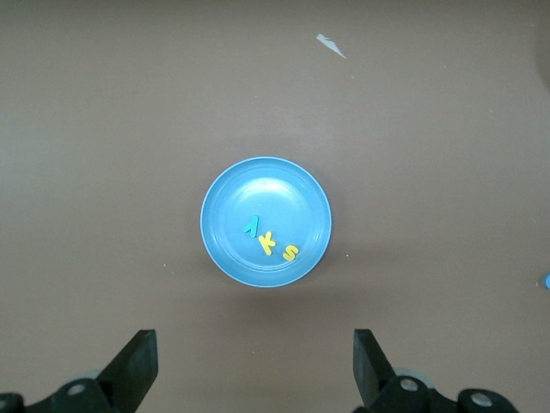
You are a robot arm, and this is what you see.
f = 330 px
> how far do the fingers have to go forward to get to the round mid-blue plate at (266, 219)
approx. 35.7 cm
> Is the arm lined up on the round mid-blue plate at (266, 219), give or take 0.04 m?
yep
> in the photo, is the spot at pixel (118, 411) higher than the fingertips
nope
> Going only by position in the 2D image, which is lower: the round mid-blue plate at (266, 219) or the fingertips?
the fingertips
